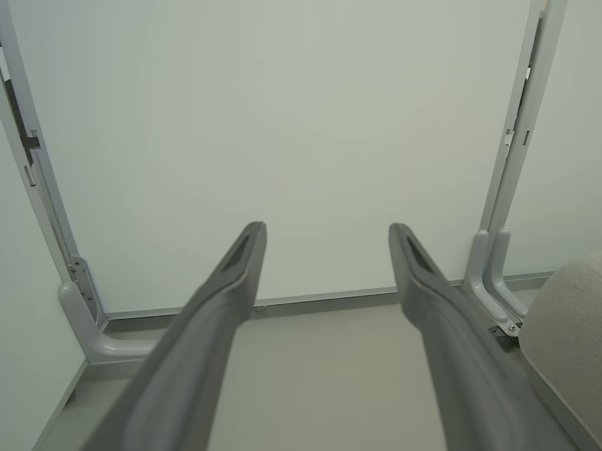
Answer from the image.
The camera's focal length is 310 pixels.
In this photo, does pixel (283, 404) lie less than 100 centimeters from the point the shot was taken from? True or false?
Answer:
True
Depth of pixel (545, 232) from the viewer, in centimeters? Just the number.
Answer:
81.0
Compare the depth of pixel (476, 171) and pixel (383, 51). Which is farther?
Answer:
pixel (476, 171)
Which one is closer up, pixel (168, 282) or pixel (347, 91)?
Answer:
pixel (347, 91)
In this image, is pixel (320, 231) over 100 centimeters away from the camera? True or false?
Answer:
False
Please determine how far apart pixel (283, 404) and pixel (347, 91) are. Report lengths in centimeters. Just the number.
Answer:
63.7
